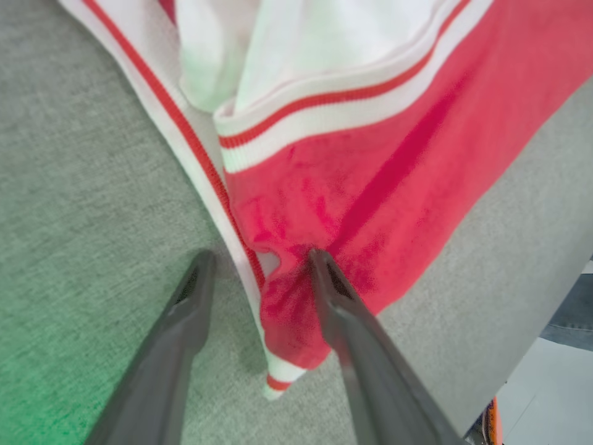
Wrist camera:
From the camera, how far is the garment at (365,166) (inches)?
5 inches, roughly.
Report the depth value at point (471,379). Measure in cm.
Its depth is about 19 centimeters.
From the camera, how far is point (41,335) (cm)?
8 centimeters or so.
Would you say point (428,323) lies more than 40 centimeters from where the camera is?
nope
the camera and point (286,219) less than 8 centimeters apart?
nope
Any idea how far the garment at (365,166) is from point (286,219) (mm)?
My estimate is 41 millimeters.
